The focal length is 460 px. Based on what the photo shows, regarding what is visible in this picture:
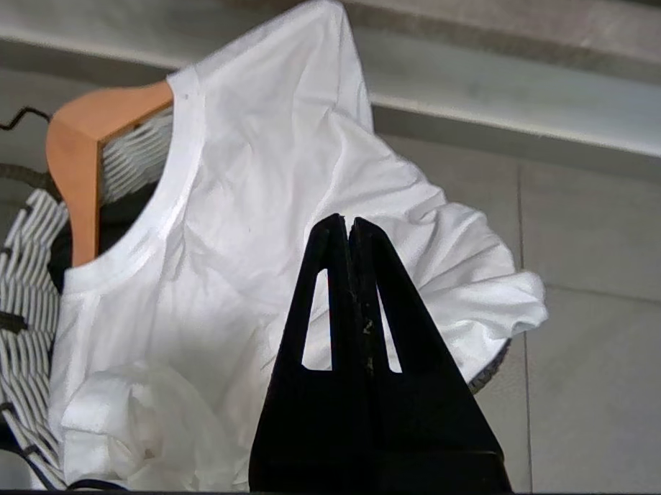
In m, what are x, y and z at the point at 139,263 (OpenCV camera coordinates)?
(-0.163, 0.014, 0.386)

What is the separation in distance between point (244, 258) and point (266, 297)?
0.040 metres

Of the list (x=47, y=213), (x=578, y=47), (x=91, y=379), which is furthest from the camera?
(x=578, y=47)

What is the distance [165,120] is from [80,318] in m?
0.193

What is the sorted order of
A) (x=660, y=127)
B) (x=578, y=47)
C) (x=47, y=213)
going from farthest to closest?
(x=660, y=127)
(x=578, y=47)
(x=47, y=213)

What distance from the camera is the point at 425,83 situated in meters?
0.738

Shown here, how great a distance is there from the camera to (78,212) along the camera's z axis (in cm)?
37.6

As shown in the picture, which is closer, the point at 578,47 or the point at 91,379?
the point at 91,379

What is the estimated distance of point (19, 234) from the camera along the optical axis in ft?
1.256

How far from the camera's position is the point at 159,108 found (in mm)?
406

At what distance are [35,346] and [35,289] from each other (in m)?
0.051

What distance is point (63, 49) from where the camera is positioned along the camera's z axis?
70.2cm

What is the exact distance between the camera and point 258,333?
1.241ft

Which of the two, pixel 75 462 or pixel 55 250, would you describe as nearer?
pixel 75 462

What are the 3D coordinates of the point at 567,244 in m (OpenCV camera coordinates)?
(0.425, -0.005, 0.853)

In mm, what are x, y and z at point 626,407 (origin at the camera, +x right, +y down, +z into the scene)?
(493, 269, 795)

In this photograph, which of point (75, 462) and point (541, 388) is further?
point (541, 388)

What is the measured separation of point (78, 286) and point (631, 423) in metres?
0.864

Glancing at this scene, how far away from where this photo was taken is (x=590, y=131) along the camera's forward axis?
811mm

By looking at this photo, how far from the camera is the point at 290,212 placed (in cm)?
42.3

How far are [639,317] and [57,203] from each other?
2.996 feet

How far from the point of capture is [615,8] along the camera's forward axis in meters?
0.618

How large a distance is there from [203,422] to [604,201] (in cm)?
83.5
